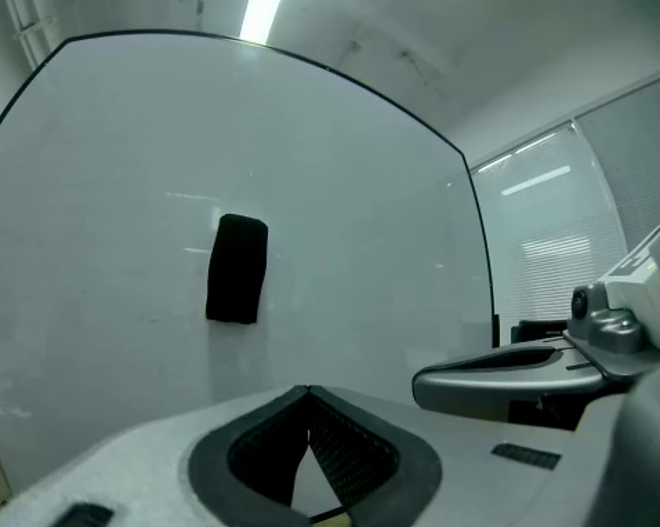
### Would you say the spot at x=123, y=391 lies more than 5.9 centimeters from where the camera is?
yes

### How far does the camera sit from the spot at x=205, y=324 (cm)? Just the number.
18.5

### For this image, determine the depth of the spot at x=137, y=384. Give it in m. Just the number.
0.134

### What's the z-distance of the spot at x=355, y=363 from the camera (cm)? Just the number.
26.6

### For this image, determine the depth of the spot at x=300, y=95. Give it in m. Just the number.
0.322

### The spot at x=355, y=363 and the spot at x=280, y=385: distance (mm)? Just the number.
108

